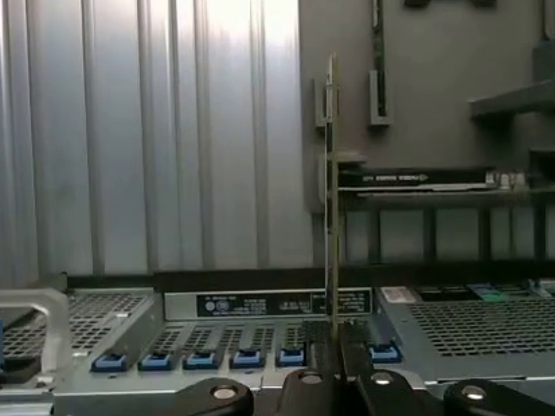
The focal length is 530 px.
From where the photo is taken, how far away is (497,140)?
0.36 meters

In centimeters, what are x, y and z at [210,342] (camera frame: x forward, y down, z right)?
(32.9, 8.2, -4.0)

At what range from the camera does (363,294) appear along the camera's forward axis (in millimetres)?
363

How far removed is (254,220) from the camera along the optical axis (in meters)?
0.38

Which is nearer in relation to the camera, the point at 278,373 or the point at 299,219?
the point at 278,373

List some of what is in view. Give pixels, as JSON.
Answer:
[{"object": "ram", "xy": [332, 196]}]

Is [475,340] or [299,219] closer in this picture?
[475,340]

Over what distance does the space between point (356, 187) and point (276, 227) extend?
0.318ft

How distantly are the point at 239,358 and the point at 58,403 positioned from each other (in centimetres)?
7.5

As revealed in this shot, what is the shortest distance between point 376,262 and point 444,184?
10.3cm

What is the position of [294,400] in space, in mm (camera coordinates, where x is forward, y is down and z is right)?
(101, 36, 3)

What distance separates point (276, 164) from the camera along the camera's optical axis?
373 millimetres

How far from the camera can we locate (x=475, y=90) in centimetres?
35.5

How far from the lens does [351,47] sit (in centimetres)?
35.5

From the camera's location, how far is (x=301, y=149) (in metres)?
0.37

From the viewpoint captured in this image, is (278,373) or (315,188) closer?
(278,373)

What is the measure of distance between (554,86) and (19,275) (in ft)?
1.20

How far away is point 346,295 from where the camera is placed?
364 millimetres
